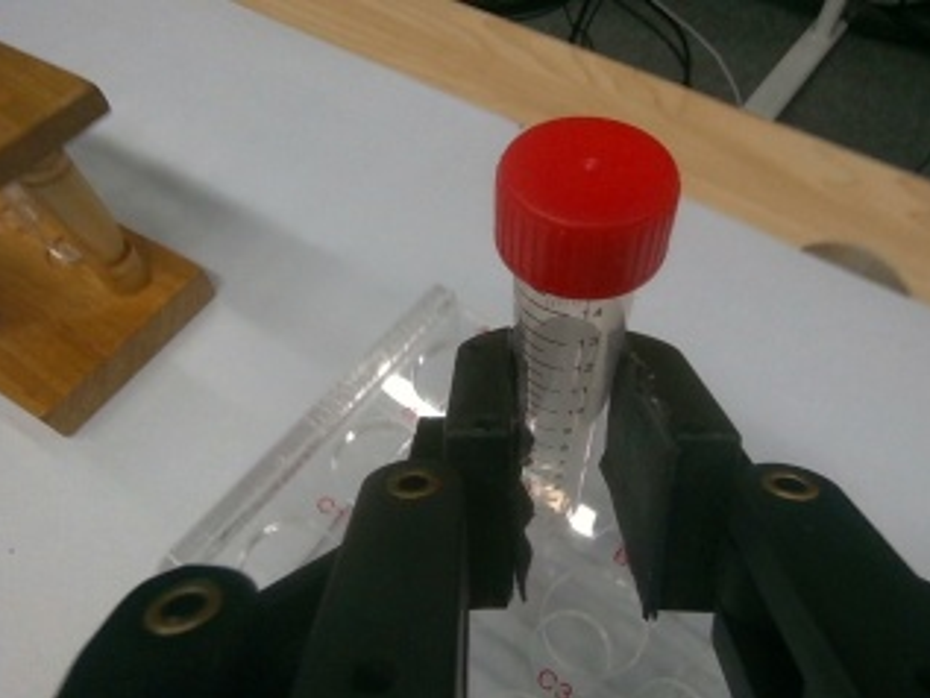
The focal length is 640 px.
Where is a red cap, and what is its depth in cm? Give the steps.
Pixel: (585, 168)
Edge pixels: (497, 208), (676, 208)
Size in pixels = 676 - 497 = 179 px
Actual size: about 1.6 cm
Depth = focal length * actual size / size in pixels = 640 * 1.6 / 179 = 5.7 cm
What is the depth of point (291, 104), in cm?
29.2
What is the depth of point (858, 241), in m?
0.276
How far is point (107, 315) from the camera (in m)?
0.207
